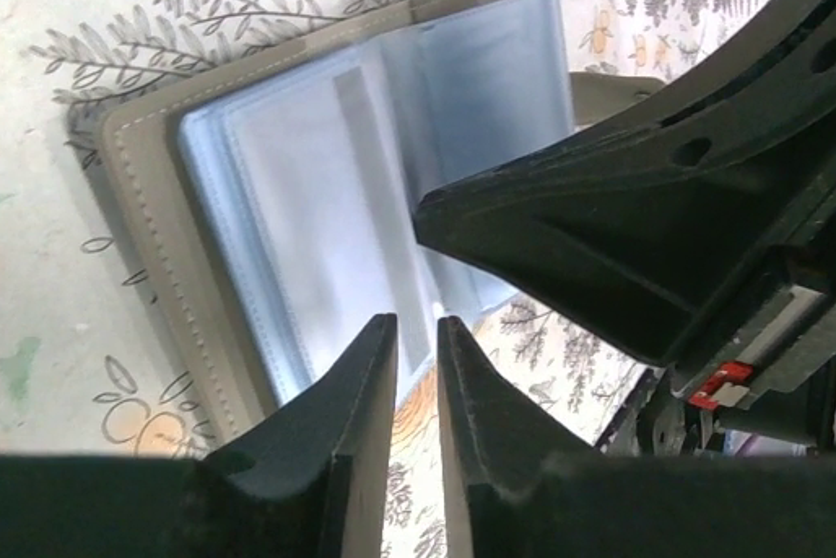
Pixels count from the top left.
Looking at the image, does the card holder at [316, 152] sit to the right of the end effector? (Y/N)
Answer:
N.
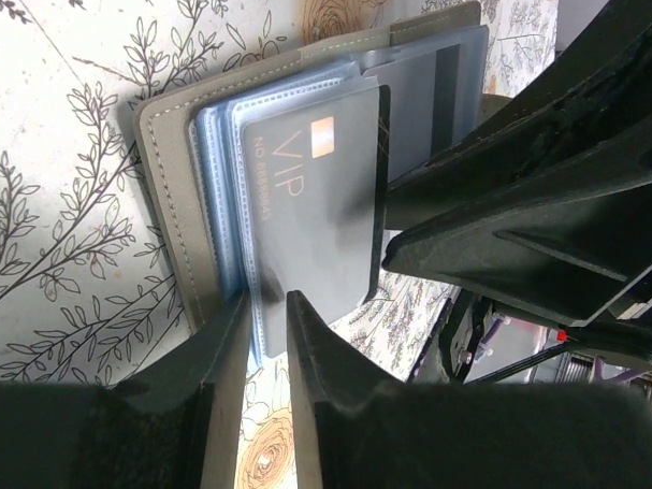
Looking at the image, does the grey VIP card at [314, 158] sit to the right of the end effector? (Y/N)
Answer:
Y.
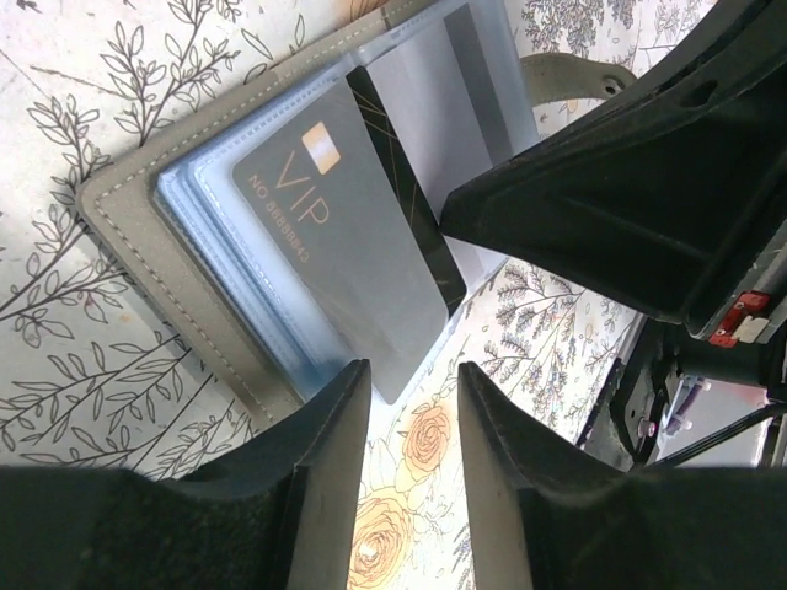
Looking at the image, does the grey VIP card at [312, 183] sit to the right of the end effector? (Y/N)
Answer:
N.
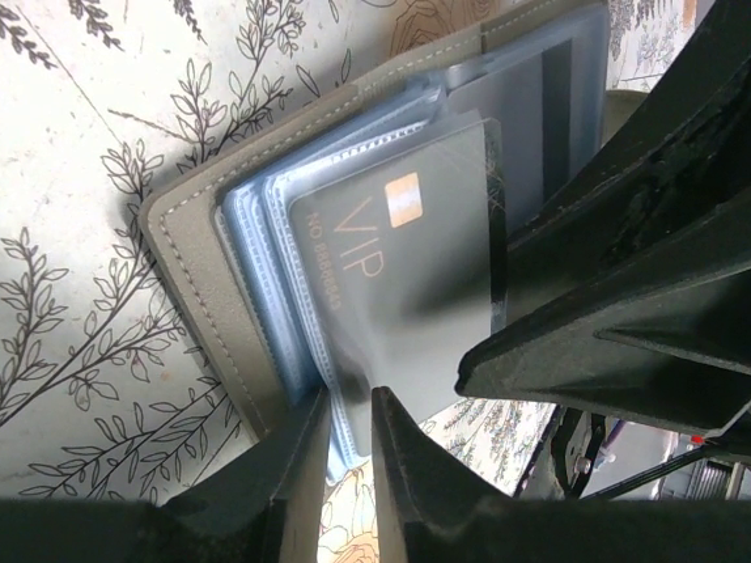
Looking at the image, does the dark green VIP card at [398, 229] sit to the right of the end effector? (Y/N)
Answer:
Y.
